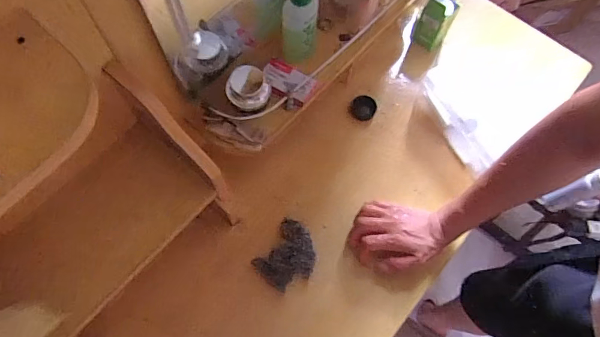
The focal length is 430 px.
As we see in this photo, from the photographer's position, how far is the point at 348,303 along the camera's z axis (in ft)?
1.824

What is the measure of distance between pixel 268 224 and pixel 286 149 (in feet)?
0.371

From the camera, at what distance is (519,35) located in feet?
2.342

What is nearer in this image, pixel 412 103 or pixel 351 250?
pixel 351 250

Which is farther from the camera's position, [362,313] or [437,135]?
[437,135]

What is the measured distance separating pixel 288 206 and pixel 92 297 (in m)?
0.275

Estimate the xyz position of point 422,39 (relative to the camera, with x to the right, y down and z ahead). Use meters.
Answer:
(0.200, -0.210, 0.702)

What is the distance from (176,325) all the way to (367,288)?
251 millimetres

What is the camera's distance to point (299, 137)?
636 mm

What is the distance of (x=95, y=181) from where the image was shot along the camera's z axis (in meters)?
0.433

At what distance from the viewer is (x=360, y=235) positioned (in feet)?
1.852

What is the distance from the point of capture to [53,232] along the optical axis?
15.99 inches

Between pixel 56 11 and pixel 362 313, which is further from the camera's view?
pixel 362 313

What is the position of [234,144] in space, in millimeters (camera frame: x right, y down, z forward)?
(-81, -29, 533)

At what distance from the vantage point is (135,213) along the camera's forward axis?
0.434 m

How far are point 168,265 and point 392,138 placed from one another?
36.8cm

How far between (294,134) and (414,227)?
0.712ft

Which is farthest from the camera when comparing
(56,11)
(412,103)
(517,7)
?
(517,7)

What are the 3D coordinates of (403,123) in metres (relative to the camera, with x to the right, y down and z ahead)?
(0.159, -0.070, 0.662)

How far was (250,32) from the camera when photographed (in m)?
0.556

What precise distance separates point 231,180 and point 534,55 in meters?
0.545

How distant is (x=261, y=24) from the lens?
21.44 inches

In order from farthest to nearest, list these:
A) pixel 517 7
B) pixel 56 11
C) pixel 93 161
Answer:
1. pixel 517 7
2. pixel 93 161
3. pixel 56 11
